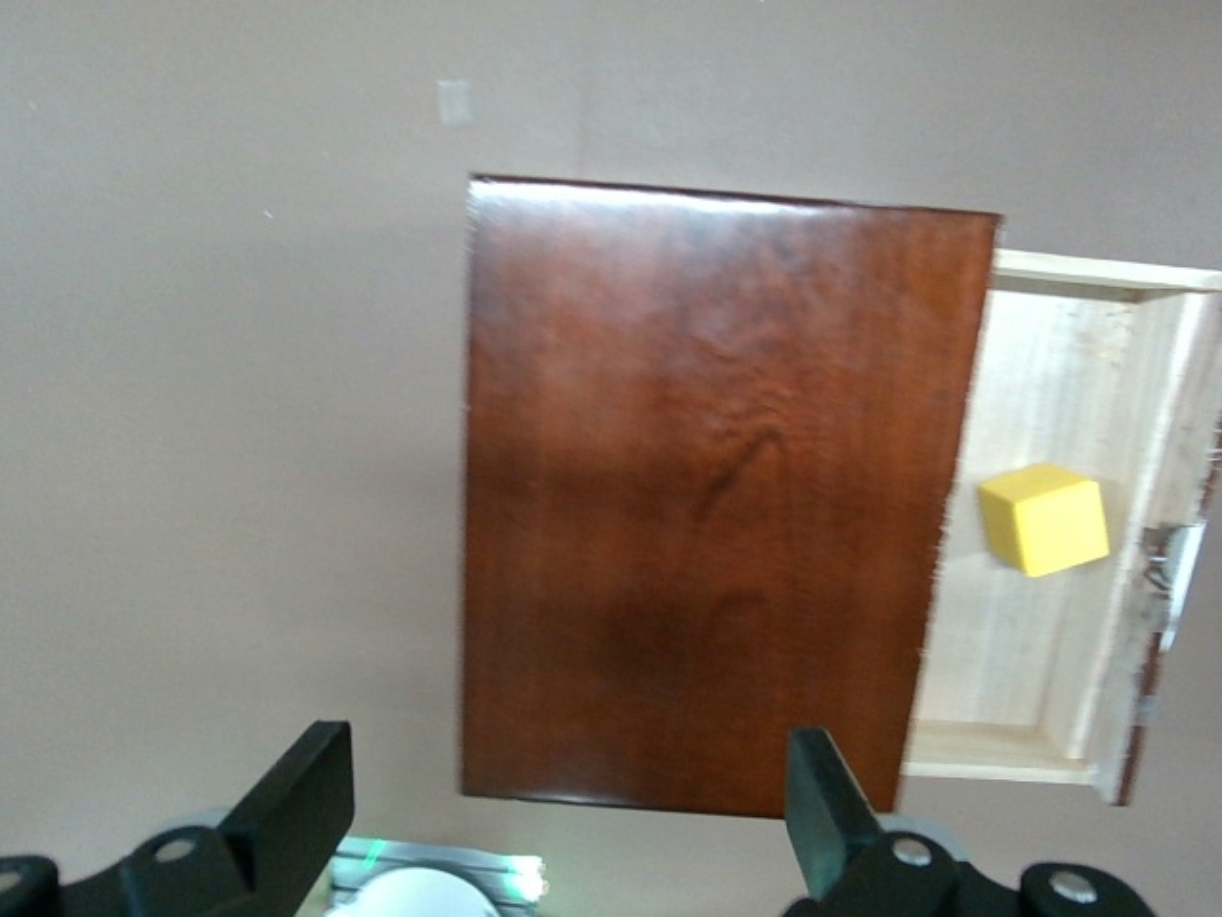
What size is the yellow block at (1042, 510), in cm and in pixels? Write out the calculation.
Real span ≈ 6.5 cm
Edges: (1034, 467), (1054, 570)
Span in pixels = √((1054 - 1034)² + (570 - 467)²) = 105 px
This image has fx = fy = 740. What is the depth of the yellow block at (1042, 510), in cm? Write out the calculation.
Distance from the camera = focal length · real span / span in pixels = 740 · 6.5 / 105 = 45.8 cm
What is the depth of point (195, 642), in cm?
64.5
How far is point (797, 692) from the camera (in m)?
0.412
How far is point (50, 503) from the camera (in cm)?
61.8
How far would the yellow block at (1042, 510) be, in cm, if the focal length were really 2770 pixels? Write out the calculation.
Distance from the camera = focal length · real span / span in pixels = 2770 · 6.5 / 105 = 171.5 cm
